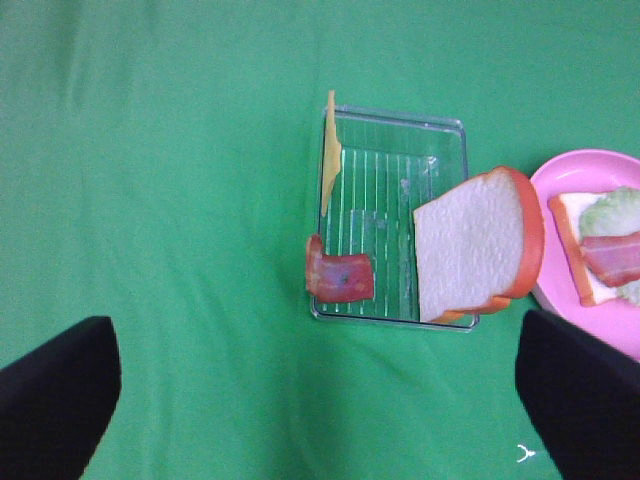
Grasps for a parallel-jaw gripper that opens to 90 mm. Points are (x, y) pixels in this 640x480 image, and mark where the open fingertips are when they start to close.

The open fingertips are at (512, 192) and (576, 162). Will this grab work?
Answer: No

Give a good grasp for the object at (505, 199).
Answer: [[378, 338], [380, 308]]

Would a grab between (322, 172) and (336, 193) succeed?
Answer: No

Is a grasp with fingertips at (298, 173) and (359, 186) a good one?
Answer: Yes

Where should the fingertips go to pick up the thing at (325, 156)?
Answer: [[309, 147], [345, 149]]

